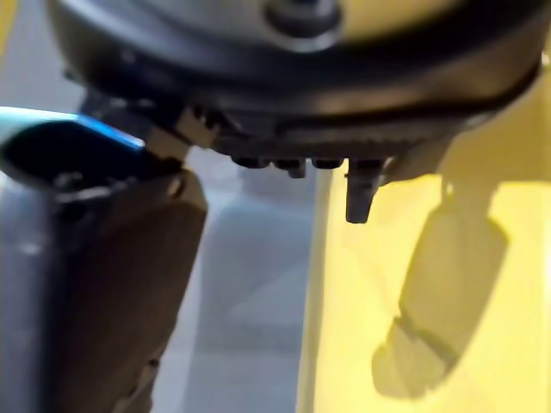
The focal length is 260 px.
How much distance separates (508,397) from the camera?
0.078 metres

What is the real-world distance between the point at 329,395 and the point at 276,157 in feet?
0.568

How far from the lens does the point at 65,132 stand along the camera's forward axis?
0.040 m

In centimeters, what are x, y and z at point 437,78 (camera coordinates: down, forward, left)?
(-2.4, 4.7, -2.8)

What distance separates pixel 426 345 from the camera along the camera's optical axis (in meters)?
0.109

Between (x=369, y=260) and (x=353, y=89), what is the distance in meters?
0.118

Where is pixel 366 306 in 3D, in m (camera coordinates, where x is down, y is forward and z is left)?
(0.053, 0.148, -0.049)

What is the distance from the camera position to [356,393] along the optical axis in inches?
5.78

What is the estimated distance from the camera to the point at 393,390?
0.120 meters

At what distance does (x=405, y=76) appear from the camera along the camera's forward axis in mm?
46

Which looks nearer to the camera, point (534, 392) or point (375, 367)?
point (534, 392)

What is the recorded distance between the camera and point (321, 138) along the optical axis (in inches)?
2.42

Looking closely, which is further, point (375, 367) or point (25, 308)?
point (375, 367)

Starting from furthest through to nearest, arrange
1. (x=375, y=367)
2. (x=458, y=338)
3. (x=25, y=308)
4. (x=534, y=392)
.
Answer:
1. (x=375, y=367)
2. (x=458, y=338)
3. (x=534, y=392)
4. (x=25, y=308)

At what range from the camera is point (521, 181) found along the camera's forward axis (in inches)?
3.34

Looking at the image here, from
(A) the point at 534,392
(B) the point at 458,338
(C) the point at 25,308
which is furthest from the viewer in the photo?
(B) the point at 458,338

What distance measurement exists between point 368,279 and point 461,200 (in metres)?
0.064

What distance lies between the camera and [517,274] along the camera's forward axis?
0.082 meters

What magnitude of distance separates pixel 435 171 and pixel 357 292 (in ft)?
0.274

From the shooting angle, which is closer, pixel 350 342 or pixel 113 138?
pixel 113 138

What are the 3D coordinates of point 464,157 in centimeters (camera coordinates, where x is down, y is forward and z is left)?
(-2.2, 10.2, -7.2)

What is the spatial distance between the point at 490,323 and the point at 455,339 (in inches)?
0.62

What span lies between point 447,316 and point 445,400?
0.099ft
